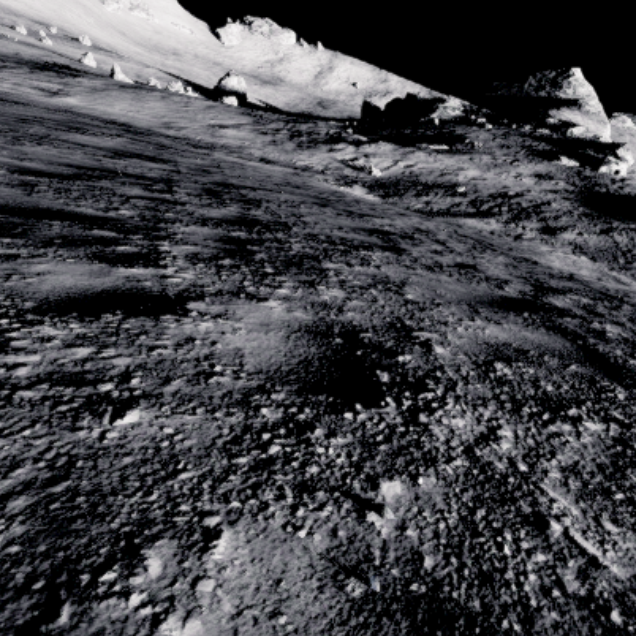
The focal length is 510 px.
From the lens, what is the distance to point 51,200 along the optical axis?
4446 mm

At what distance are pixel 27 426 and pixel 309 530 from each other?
73cm

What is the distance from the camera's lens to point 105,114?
83.1ft

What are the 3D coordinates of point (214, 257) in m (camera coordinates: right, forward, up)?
(-0.72, 3.74, 0.41)

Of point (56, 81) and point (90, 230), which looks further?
point (56, 81)

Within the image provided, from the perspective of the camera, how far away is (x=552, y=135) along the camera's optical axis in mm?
53931

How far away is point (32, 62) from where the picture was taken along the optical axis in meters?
41.5

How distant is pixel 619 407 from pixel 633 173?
170ft

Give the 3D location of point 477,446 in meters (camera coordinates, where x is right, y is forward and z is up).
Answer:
(0.55, 1.67, -0.45)

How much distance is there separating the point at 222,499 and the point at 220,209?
19.4 feet

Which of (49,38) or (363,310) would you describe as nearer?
(363,310)

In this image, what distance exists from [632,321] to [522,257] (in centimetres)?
712

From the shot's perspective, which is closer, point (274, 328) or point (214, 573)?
point (214, 573)

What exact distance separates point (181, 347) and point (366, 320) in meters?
1.30

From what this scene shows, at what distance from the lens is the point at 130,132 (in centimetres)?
1769

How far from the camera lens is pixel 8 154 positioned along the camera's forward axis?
22.4 ft

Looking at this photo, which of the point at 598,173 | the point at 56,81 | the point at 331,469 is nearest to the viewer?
the point at 331,469

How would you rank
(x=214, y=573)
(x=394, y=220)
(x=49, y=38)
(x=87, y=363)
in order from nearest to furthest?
(x=214, y=573) → (x=87, y=363) → (x=394, y=220) → (x=49, y=38)

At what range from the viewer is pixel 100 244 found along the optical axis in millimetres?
3310

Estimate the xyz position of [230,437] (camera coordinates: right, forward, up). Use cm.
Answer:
(-24, 140, -34)

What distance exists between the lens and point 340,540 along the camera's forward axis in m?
1.07

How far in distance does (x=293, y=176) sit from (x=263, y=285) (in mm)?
16081

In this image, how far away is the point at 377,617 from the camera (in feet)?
2.87
